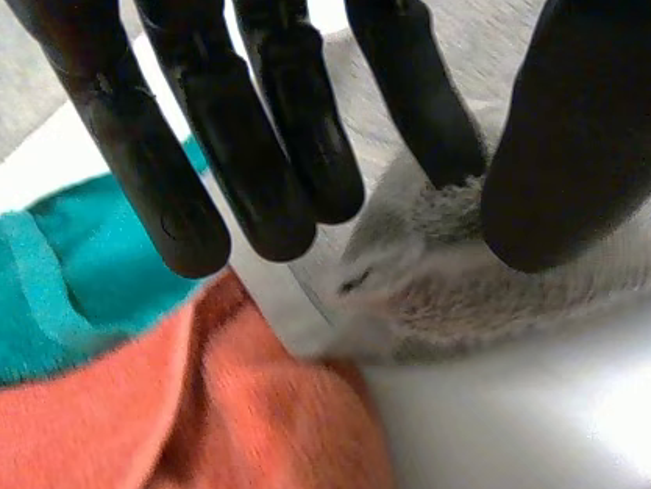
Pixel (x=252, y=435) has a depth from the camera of 19.1 centimeters.
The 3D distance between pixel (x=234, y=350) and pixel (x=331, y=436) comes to 7.5 centimeters.
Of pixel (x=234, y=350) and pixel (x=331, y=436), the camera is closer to pixel (x=331, y=436).
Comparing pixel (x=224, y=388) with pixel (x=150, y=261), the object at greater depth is pixel (x=150, y=261).
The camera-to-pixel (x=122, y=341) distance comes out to 26.0 centimeters.
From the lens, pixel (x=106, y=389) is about 24.7 centimeters away.
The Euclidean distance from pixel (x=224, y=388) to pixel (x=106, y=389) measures 6.3 centimeters.
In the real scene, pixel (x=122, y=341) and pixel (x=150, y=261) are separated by 4.1 centimeters, point to point.
